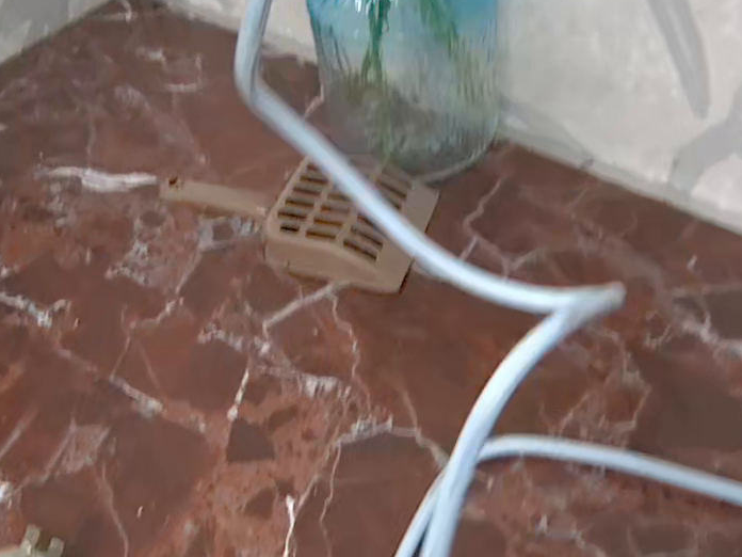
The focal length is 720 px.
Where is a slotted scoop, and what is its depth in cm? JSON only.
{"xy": [322, 240], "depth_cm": 43.7}
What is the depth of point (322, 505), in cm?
34.9
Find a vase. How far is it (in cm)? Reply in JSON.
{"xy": [401, 0], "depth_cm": 43.6}
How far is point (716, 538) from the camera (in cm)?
32.2
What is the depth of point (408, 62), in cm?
45.0
